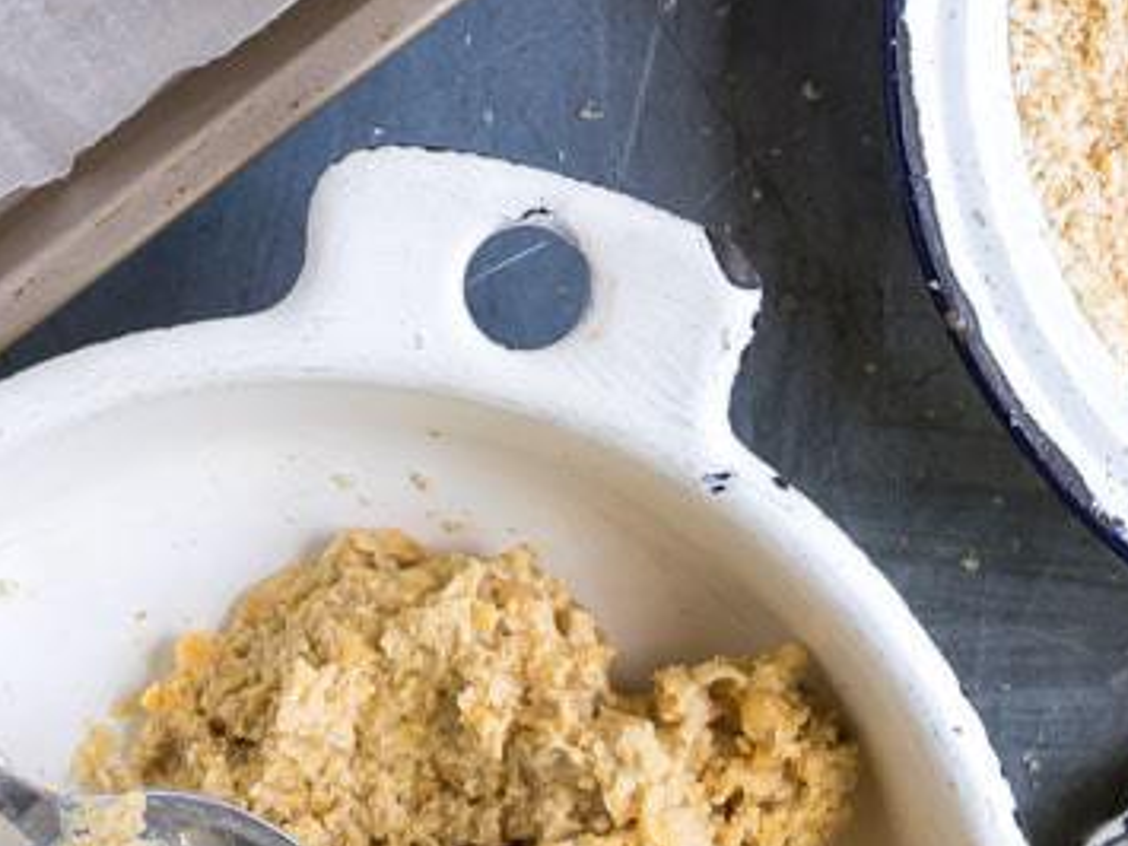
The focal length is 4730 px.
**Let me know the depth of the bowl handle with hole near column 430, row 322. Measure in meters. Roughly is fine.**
About 0.61m from the camera.

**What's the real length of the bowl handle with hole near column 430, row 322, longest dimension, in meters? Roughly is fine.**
0.06m.

